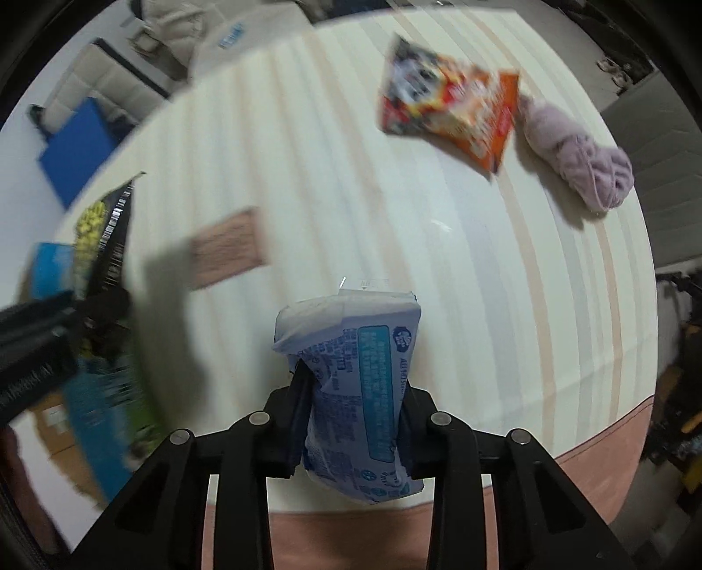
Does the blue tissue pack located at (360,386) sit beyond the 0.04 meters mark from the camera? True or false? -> True
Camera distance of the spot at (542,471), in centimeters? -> 4.8 centimeters
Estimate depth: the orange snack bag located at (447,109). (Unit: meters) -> 0.153 meters
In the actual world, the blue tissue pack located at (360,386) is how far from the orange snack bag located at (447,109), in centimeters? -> 19.1 centimeters
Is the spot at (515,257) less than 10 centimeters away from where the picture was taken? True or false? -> False
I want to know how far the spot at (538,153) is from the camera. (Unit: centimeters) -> 16.2 centimeters
